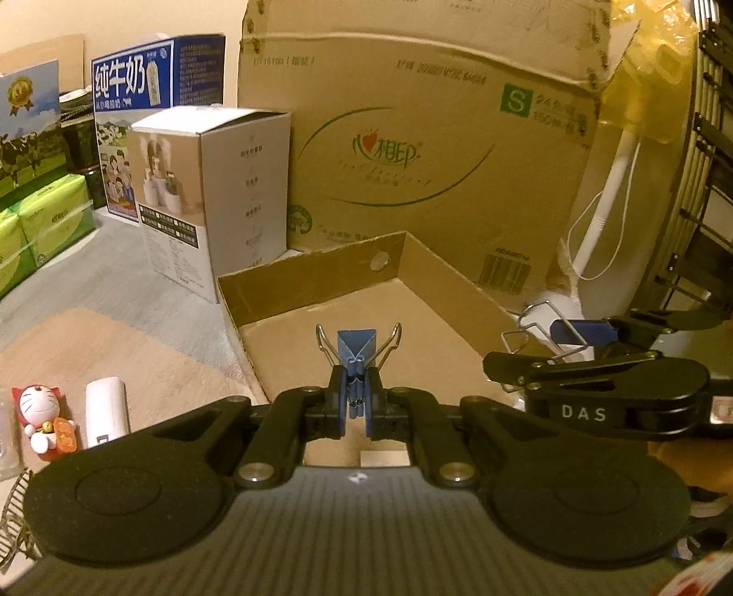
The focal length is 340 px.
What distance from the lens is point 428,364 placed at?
30.8 centimetres

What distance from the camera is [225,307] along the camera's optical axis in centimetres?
24.4

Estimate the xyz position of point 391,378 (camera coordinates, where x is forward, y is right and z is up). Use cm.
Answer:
(29.1, 3.0, -7.7)

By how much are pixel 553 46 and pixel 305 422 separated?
1.138 feet

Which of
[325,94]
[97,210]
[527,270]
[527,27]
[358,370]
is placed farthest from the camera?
[97,210]

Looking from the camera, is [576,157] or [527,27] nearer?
[527,27]

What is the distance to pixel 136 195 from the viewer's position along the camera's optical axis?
31.4 cm

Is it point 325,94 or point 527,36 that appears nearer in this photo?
point 527,36

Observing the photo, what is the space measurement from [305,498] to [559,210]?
348 millimetres

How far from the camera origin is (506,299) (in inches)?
14.90

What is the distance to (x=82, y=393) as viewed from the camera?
22.3 cm

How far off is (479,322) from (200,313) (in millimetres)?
279

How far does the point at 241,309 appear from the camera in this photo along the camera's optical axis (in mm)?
302

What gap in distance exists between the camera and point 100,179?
1.457ft

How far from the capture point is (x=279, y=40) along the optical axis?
29.3 centimetres

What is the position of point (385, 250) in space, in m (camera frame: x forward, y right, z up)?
(0.369, 0.031, 0.044)

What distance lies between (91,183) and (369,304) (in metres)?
0.520

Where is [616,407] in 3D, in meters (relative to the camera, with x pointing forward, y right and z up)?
(0.099, 0.101, -0.046)

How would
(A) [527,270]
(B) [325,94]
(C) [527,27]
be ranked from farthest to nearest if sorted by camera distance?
(A) [527,270] > (B) [325,94] > (C) [527,27]

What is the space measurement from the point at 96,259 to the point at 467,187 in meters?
0.477

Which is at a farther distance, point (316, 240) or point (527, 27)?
point (316, 240)

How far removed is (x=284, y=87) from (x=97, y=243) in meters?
0.350

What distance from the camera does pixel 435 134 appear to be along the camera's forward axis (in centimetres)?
30.1
